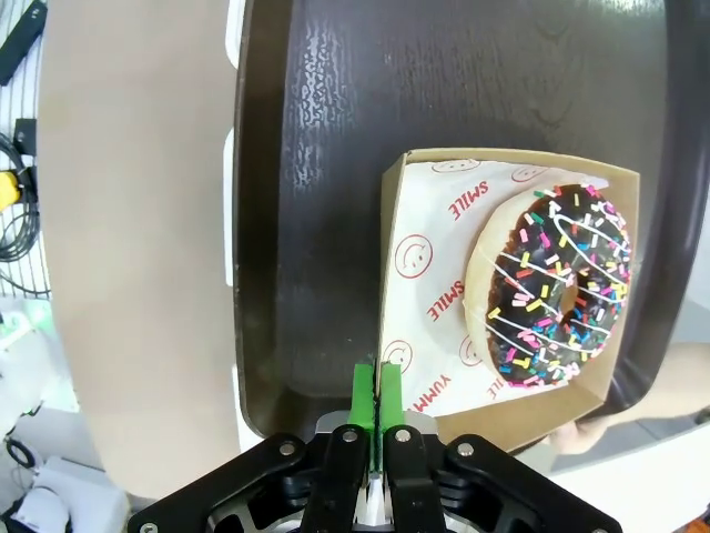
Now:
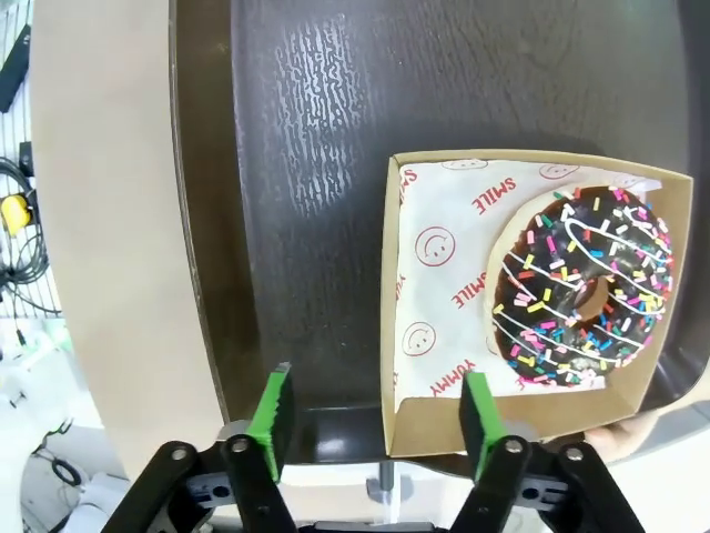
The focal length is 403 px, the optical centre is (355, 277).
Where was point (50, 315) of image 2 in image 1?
[29, 296]
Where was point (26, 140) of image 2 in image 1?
[24, 117]
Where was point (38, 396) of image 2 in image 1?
[14, 377]
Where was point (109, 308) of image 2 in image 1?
[100, 294]
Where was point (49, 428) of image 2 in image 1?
[23, 409]
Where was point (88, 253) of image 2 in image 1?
[84, 239]
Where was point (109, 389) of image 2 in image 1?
[91, 373]
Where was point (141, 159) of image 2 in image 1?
[148, 152]
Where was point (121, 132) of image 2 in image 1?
[131, 124]
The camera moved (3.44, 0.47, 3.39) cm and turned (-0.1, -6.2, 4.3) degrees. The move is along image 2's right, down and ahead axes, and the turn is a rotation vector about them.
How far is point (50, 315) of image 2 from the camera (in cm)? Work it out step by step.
Match in image 1: (29, 296)
Lens distortion: too large to triangulate
Estimated depth ≈ 57.6 cm
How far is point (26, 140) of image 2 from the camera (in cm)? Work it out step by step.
Match in image 1: (24, 117)
Lens distortion: too large to triangulate
Estimated depth ≈ 47.6 cm
